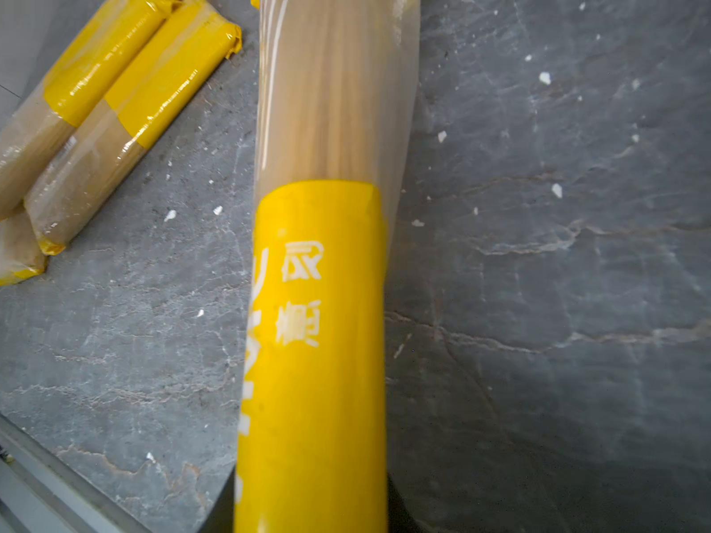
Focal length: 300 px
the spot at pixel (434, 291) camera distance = 15.1 cm
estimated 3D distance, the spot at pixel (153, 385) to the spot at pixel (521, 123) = 26.3 cm
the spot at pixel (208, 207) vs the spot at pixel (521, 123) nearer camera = The spot at pixel (521, 123)
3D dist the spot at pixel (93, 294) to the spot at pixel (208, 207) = 13.9 cm
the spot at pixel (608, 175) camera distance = 14.3 cm
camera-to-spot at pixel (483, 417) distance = 13.3 cm
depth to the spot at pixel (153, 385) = 18.8 cm
